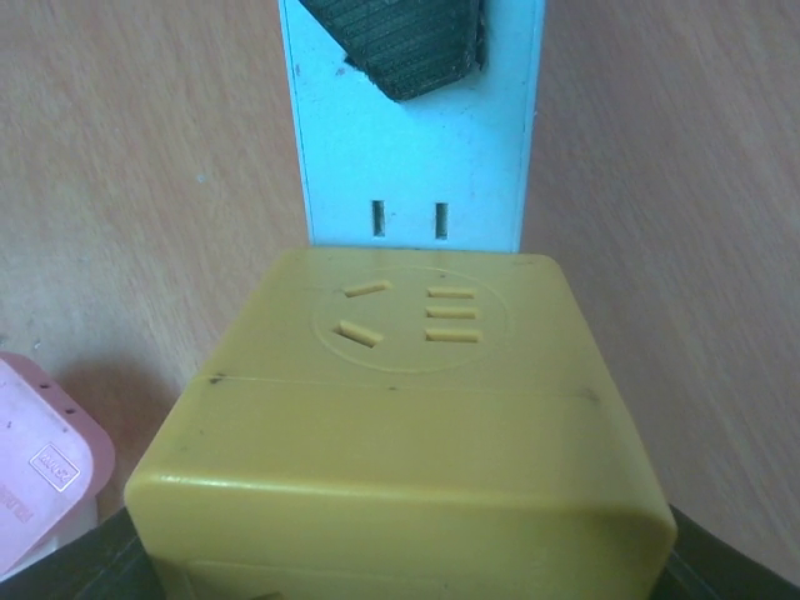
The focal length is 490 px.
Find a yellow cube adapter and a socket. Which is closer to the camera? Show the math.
Yellow cube adapter: pixel (406, 428), depth ≈ 5.8 cm
Socket: pixel (426, 171), depth ≈ 9.3 cm
Comparison: 5.8 < 9.3
Closer to the camera: yellow cube adapter
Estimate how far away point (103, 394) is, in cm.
20.6
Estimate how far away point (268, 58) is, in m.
0.23
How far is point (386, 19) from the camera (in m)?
0.07
